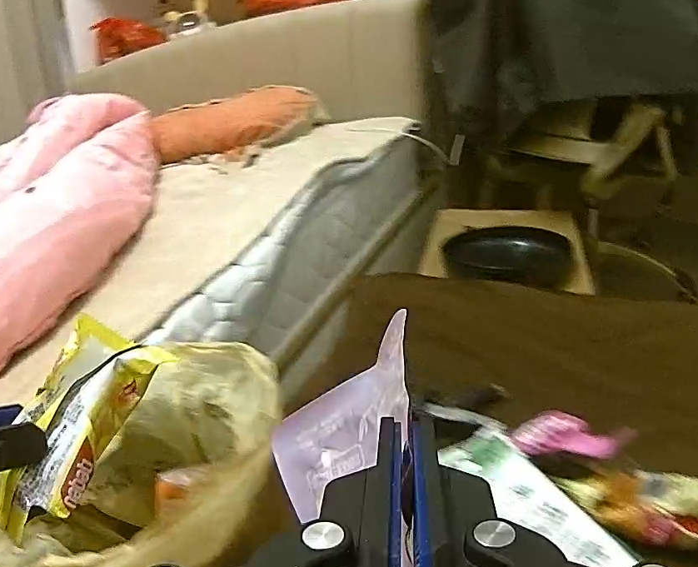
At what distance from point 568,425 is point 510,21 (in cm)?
85.4

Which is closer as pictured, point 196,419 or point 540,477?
point 540,477

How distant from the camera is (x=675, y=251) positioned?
57.22 inches

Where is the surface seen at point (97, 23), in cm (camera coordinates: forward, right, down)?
(176.3, -106.5, -107.3)

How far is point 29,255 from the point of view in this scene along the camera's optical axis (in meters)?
0.55

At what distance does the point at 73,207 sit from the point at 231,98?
3.137 feet

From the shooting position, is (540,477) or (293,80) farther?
(293,80)

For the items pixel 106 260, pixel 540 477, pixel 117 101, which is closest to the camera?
pixel 540 477

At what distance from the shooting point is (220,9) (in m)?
1.96

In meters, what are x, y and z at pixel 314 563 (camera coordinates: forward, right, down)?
(0.070, -0.006, 0.042)

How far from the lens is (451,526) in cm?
8.1

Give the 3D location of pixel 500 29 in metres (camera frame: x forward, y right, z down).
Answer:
(0.903, 0.286, -0.507)

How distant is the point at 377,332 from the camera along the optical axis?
455 mm

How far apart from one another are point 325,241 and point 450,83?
1.624 ft

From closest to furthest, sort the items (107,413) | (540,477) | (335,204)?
(107,413) → (540,477) → (335,204)

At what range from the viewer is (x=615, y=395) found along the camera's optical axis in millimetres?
352

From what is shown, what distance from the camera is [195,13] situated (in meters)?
1.82

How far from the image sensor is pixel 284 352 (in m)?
0.77

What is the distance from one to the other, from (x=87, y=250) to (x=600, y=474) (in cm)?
64.5

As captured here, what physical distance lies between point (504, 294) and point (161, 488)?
0.35 m

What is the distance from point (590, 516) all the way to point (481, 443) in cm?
8.3

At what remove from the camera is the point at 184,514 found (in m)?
0.29
